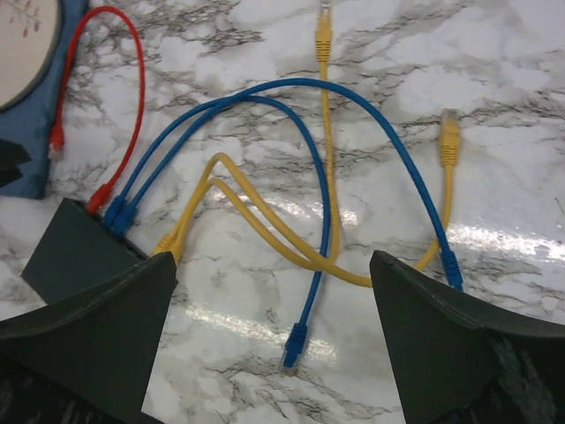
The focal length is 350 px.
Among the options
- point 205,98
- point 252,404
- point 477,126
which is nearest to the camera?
point 477,126

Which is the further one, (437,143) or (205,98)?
(205,98)

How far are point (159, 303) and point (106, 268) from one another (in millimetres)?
235

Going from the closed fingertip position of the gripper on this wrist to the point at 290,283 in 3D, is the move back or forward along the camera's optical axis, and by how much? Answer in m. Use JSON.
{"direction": "forward", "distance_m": 0.146}

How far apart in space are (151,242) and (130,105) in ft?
0.519

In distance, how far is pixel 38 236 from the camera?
40.2cm

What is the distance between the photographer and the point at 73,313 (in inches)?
3.28

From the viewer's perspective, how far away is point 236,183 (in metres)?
0.326

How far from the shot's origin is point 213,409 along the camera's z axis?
0.989 feet

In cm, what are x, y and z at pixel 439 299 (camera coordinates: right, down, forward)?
(4.1, 2.2, 9.1)

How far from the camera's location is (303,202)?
0.302m

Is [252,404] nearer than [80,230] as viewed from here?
Yes

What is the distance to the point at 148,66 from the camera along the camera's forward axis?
1.256 feet

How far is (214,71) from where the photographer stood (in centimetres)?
35.2

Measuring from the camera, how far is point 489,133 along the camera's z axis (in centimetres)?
26.1

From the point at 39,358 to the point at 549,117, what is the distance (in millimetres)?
318

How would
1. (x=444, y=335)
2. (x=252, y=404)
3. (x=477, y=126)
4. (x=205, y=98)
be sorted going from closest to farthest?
(x=444, y=335)
(x=477, y=126)
(x=252, y=404)
(x=205, y=98)

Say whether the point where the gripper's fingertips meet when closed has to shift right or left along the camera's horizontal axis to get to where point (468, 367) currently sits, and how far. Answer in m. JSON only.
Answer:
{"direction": "right", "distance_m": 0.044}

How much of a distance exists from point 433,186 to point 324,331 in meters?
0.144

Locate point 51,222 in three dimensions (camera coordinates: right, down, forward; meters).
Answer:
(-0.247, 0.009, 0.364)

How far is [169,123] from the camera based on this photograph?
36.2 centimetres

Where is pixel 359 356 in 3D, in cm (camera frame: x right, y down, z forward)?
(5.8, 11.1, 26.8)

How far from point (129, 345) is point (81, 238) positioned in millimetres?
288

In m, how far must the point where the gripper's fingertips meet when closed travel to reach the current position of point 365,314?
0.153

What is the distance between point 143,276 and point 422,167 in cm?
22.9

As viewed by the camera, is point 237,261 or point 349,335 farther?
point 237,261

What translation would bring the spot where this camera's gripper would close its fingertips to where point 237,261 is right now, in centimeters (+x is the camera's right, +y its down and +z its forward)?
(-3.7, 2.4, 16.5)
